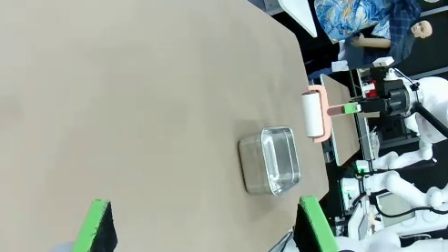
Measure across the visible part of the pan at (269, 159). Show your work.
Actual size ≈ 12.1 cm
Edges: (262, 129), (274, 195)
Size in the image = √((274 − 262)² + (195 − 129)²) = 67 px
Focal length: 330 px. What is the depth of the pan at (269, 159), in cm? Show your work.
Depth = focal length × actual size / size in the image = 330 × 12.1 / 67 = 59.6 cm
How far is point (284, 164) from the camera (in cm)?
68.7
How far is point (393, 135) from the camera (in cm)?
409.3
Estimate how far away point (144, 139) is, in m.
0.411
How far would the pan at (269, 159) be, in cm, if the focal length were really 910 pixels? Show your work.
Depth = focal length × actual size / size in the image = 910 × 12.1 / 67 = 164.3 cm
